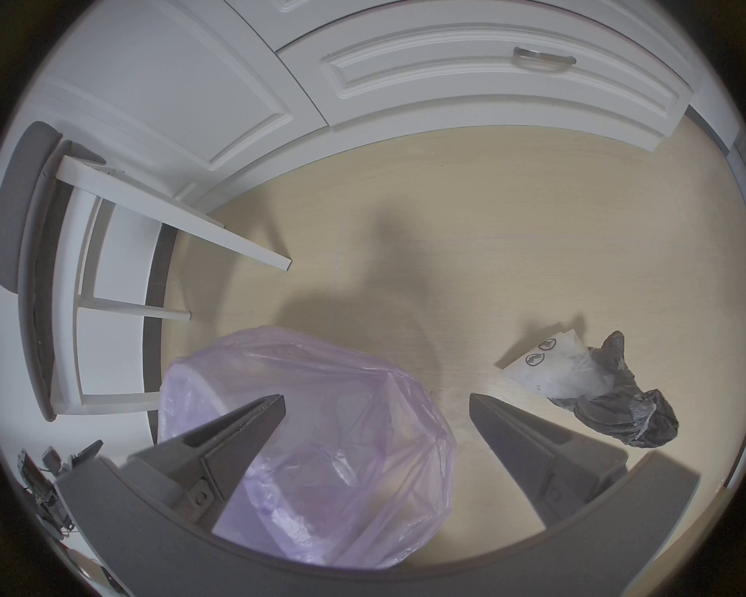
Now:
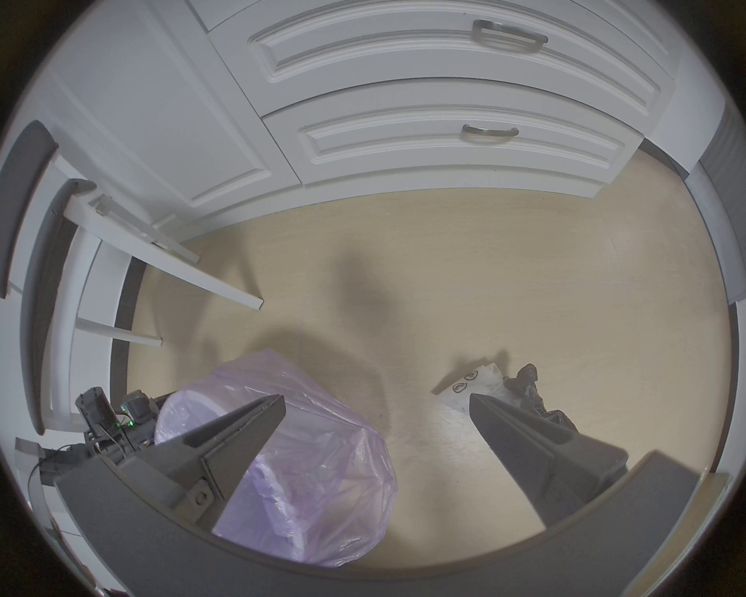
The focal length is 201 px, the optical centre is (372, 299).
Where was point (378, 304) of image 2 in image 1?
[428, 255]
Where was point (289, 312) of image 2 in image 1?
[321, 271]
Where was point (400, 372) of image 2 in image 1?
[457, 339]
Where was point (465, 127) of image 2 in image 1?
[517, 49]
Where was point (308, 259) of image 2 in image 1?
[341, 209]
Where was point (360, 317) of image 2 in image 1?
[406, 271]
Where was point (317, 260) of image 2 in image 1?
[351, 209]
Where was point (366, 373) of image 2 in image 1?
[415, 340]
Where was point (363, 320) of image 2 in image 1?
[410, 275]
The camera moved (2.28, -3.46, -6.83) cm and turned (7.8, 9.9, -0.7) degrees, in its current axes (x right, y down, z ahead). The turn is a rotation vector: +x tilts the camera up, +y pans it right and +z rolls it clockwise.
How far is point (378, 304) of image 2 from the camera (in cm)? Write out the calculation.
Same point in image 1: (428, 255)
Lens distortion: small
Corrected for the turn = (428, 255) rotated by (-7.8, -9.9, 0.7) degrees = (392, 284)
Parallax in y = 284 - 304 = -20 px
Pixels from centre = 284 - 299 = -15 px
Depth = (focal length * move down - pixels from centre * move ahead) / parallax = (201 * (-3.46) - (-15) * (-6.83)) / (-20) = (-695.46 - 102.45) / (-20) = -797.91 / (-20) = 39.9 cm
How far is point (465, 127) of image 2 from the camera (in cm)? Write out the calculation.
Same point in image 1: (517, 49)
Lens distortion: too large to triangulate
Estimated depth ≈ 26.9 cm
